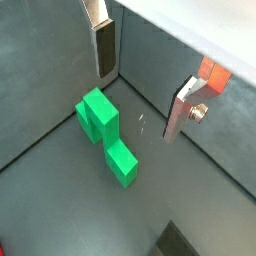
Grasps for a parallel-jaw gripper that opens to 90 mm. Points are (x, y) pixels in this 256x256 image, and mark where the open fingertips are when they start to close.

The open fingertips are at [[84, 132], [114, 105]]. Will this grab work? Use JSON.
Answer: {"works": true}

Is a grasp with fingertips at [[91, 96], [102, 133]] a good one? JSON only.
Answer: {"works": false, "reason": "finger_hits_object"}

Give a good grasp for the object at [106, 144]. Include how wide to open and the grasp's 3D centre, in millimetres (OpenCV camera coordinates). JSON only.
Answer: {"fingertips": [[74, 120], [118, 106]], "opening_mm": 84, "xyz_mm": [-52, -22, 291]}

